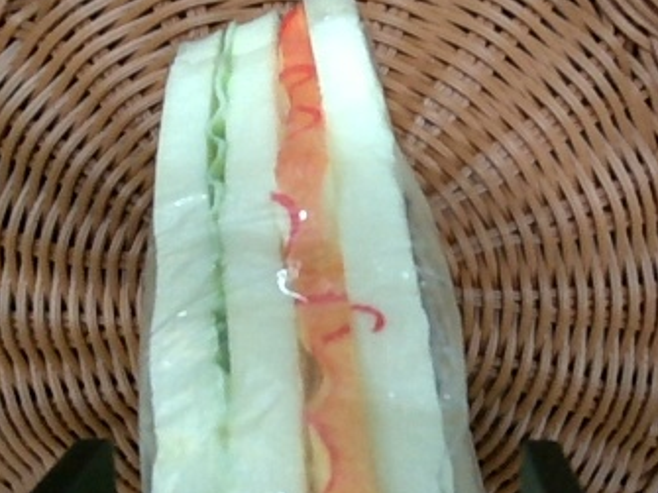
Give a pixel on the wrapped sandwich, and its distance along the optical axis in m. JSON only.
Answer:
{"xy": [307, 385], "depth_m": 0.126}

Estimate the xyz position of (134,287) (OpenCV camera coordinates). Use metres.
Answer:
(-0.054, 0.011, 0.219)

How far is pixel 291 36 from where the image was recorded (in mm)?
169

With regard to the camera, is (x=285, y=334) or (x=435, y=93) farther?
(x=435, y=93)

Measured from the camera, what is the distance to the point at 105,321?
219mm

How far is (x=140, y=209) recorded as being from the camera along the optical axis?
0.21 metres

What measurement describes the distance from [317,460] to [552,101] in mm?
119

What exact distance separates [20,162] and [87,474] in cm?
10.1

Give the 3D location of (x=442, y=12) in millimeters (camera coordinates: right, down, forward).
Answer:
(30, -60, 193)

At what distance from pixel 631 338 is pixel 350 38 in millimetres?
113

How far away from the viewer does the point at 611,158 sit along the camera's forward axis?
0.646 feet

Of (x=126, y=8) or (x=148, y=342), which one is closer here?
(x=148, y=342)

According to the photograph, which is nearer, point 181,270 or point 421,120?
point 181,270

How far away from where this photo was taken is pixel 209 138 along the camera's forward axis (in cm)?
16.0

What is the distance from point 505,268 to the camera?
8.13 inches

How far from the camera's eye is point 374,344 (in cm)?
12.9

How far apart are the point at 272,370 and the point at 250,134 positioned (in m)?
0.05

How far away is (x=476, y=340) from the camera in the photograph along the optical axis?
210 mm
